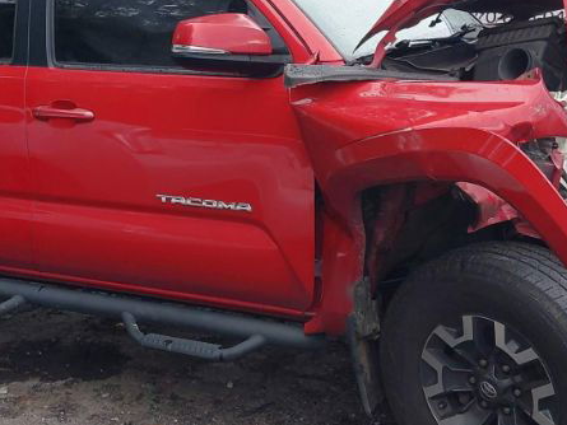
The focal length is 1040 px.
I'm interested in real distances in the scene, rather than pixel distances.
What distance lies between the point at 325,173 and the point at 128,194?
859 mm

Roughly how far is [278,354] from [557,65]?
1.95 meters

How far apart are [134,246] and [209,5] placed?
95 centimetres

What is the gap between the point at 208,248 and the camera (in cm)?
380

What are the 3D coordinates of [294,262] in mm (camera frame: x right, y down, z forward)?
(36, 173, 3667)

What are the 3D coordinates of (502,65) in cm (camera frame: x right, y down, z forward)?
(72, -49, 352)

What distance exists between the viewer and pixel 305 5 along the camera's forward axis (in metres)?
3.87

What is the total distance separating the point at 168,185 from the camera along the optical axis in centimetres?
382

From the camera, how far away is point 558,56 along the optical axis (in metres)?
3.58

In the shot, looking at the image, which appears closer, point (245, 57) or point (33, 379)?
point (245, 57)

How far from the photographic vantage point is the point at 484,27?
394 cm

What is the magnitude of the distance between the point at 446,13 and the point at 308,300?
1729 mm

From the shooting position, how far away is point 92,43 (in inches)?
158

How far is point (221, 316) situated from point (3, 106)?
123 cm

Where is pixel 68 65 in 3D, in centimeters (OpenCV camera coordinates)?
(-85, -58, 403)

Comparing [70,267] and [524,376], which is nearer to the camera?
[524,376]

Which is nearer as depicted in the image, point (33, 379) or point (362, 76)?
point (362, 76)

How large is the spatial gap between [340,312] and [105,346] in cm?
160

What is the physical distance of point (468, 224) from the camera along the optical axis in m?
3.64

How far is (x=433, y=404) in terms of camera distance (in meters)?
3.53

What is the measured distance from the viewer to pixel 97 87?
3.92 meters
